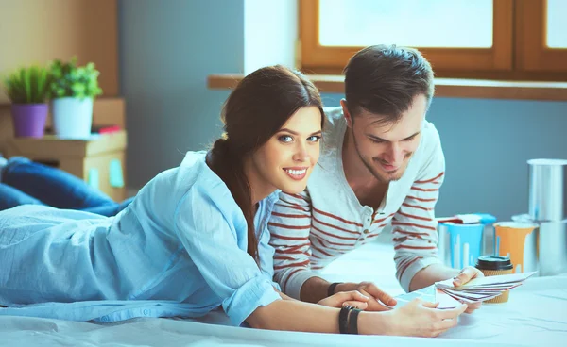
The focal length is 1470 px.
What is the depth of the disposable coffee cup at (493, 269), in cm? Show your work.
Opposite edges: (494, 255), (494, 303)
Real size ≈ 9.2 cm
Size in pixels = 303 − 255 = 48 px
Depth = focal length × real size / size in pixels = 1470 × 9.2 / 48 = 281.7 cm
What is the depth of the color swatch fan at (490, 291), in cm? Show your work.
Opposite edges: (436, 289), (535, 271)
Real size ≈ 18.0 cm
Size in pixels = √((535 − 436)² + (289 − 271)²) = 101 px
Depth = focal length × real size / size in pixels = 1470 × 18.0 / 101 = 262.0 cm
